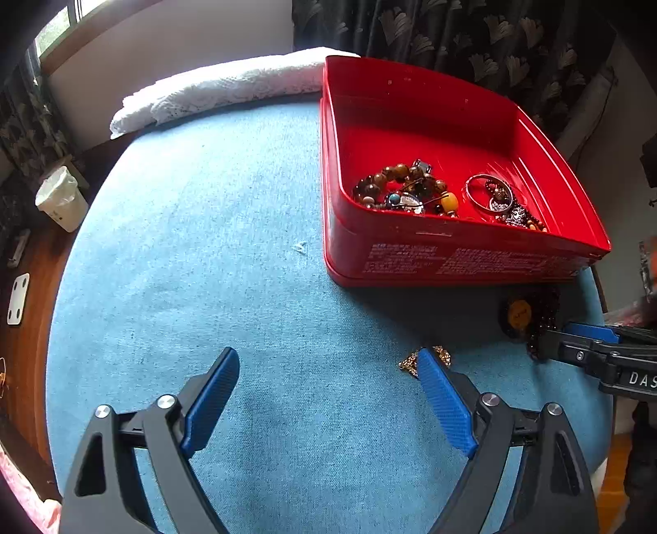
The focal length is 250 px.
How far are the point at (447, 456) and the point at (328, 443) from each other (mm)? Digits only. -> 73
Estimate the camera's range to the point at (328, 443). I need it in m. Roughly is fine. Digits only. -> 0.11
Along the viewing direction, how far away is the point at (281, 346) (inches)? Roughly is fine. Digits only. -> 5
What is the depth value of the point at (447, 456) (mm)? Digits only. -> 109
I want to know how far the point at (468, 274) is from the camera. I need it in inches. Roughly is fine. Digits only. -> 5
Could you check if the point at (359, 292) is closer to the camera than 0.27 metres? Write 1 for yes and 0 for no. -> 1
